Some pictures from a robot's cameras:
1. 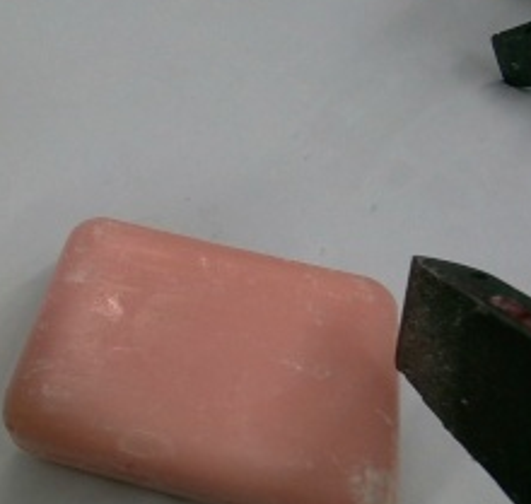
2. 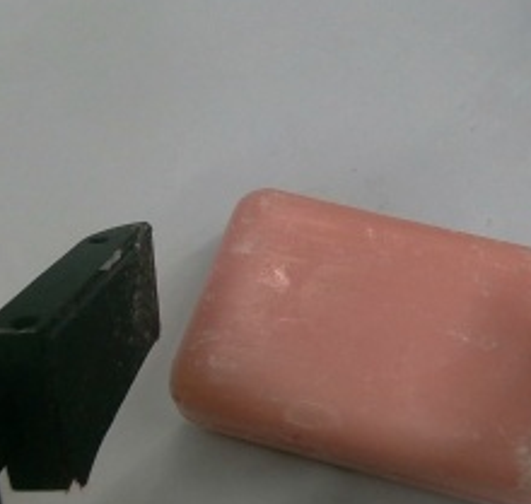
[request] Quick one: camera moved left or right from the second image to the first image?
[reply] right
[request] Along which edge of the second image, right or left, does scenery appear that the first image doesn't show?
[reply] left
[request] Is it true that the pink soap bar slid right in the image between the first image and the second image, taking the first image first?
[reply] yes
